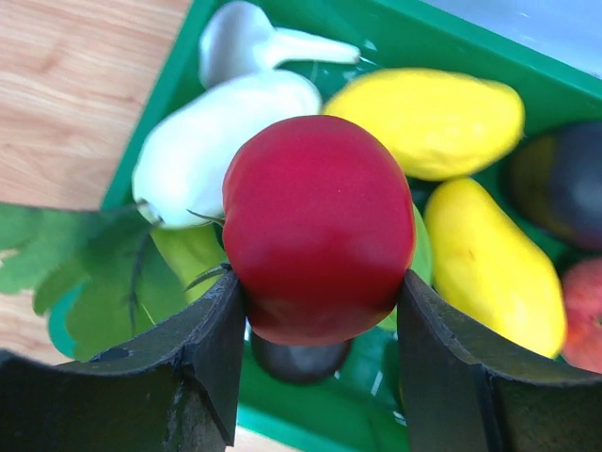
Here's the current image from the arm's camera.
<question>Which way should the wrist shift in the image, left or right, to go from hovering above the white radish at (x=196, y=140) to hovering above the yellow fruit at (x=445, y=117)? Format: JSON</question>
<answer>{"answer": "right"}</answer>
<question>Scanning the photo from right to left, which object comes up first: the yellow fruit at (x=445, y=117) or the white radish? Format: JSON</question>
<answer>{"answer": "the yellow fruit"}</answer>
